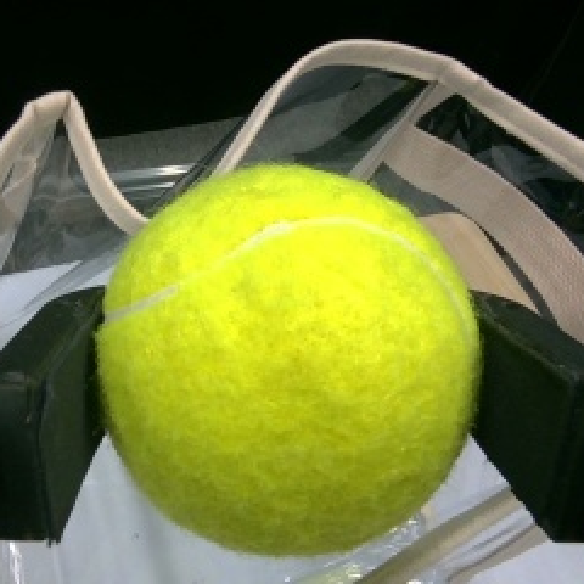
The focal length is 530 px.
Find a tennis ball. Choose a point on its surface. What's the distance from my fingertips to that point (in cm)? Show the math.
Where the fingertips would meet: pixel (276, 331), depth ≈ 11.2 cm
Tennis ball: pixel (288, 361), depth ≈ 7.1 cm
Forward = object depth − fingertip depth = 7.1 − 11.2 = -4.1 cm
Right of the fingertips ≈ -0.2 cm
Down from the fingertips ≈ 0.1 cm
Straight-line distance = √(forward² + right² + down²) = √((-4.1)² + (-0.2)² + 0.1²) = 4.1 cm
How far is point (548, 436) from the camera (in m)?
0.073
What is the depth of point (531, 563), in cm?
31.0
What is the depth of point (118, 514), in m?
0.295
